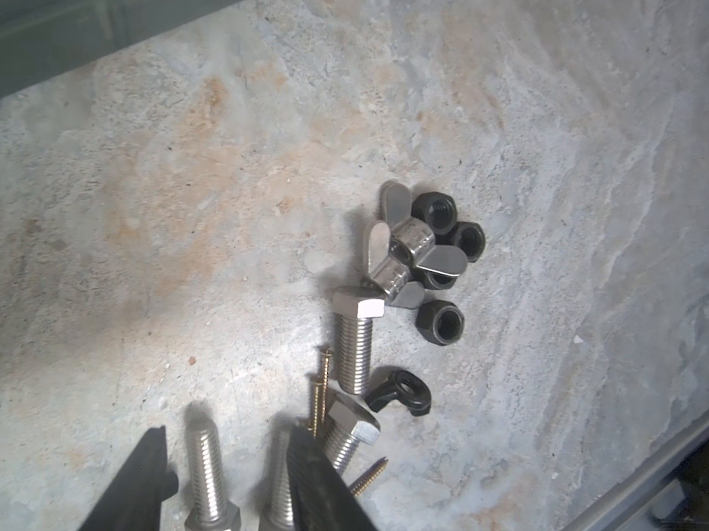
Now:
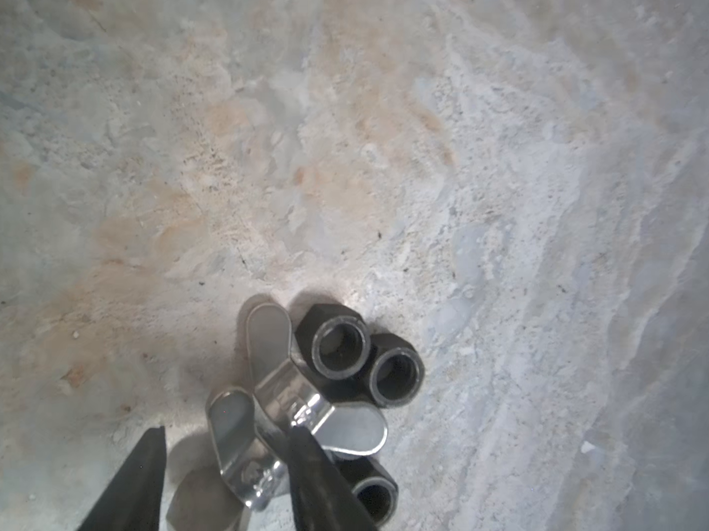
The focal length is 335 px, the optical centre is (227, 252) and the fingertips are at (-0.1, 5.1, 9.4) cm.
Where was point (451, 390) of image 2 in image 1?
[494, 274]
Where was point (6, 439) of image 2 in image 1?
[239, 236]
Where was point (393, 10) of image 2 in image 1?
[477, 36]
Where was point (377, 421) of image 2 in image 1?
[463, 257]
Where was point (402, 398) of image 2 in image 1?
[471, 256]
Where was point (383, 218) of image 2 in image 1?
[463, 152]
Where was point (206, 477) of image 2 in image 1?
[348, 289]
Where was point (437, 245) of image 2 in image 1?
[492, 176]
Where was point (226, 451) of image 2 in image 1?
[374, 257]
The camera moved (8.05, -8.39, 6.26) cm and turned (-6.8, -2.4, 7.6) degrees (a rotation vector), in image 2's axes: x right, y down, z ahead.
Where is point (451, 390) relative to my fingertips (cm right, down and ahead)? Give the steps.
Match in image 1: (494, 274)
Lens distortion: small
With the camera's turn undone = (494, 274) rotated by (6.8, 2.4, -7.6) degrees = (517, 196)
Disparity in y = 196 - 390 = -194 px
Pixels from centre = 196 - 252 = -56 px
Depth = (focal length · move down - pixels from centre · move ahead) / disparity = (335 · (-8.39) - (-56) · 6.26) / (-194) = (-2810.65 - (-350.56)) / (-194) = -2460.09 / (-194) = 12.7 cm
Right of the camera ≈ 8.5 cm
Down from the camera ≈ 4.9 cm
Offset = (right, down, depth) - fingertips = (8.5, 4.9, 12.7) - (-0.1, 5.1, 9.4) = (8.6, -0.2, 3.3) cm
Between the fingers? no
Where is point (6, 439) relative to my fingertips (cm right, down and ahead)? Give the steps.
Match in image 1: (239, 236)
Lens distortion: small
With the camera's turn undone = (239, 236) rotated by (6.8, 2.4, -7.6) degrees = (248, 193)
Disparity in y = 193 - 439 = -246 px
Pixels from centre = 193 - 252 = -59 px
Depth = (focal length · move down - pixels from centre · move ahead) / disparity = (335 · (-8.39) - (-59) · 6.26) / (-246) = (-2810.65 - (-369.34)) / (-246) = -2441.31 / (-246) = 9.9 cm
Right of the camera ≈ -6.5 cm
Down from the camera ≈ 5.1 cm
Offset = (right, down, depth) - fingertips = (-6.5, 5.1, 9.9) - (-0.1, 5.1, 9.4) = (-6.4, 0.0, 0.5) cm
Between the fingers? no
